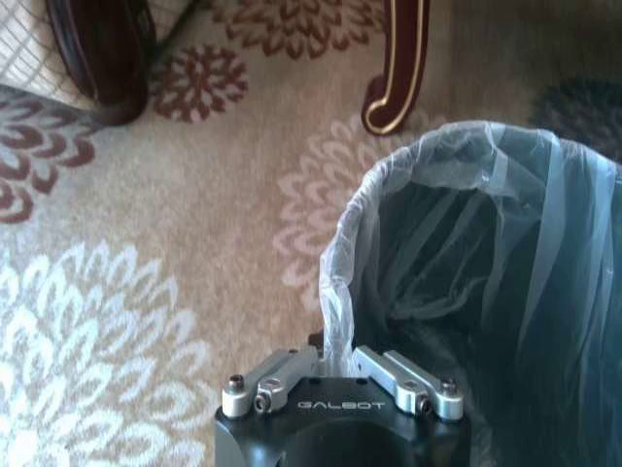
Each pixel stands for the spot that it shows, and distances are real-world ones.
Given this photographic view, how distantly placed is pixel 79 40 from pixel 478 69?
906 millimetres

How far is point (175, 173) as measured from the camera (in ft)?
2.167

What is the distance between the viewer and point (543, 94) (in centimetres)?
77.1

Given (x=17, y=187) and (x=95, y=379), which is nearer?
(x=95, y=379)

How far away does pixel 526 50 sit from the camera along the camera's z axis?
2.824 ft

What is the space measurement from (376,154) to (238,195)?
0.984ft

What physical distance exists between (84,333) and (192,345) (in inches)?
7.03

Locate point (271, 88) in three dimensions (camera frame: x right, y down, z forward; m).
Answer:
(-0.108, -0.281, 0.794)

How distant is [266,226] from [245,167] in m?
0.130

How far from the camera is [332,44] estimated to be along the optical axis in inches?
34.93

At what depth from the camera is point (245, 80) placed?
0.811m

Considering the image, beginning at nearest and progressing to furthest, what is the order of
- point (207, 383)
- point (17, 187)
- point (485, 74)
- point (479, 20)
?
1. point (207, 383)
2. point (17, 187)
3. point (485, 74)
4. point (479, 20)

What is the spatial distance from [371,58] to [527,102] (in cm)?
39.2

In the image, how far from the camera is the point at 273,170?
66.7 centimetres

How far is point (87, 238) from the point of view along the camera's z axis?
58.2 centimetres

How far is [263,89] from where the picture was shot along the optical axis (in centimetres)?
79.3

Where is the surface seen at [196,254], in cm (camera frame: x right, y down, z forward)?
(-21.3, 2.4, 57.1)

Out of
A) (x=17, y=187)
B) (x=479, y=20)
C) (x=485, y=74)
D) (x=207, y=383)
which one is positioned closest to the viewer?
(x=207, y=383)

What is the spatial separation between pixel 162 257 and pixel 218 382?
0.212m

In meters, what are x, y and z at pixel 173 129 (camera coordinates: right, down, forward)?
(-0.325, -0.185, 0.725)

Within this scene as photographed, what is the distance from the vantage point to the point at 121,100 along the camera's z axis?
0.702 meters

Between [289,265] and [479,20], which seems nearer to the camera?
[289,265]

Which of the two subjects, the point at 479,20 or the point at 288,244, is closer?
the point at 288,244
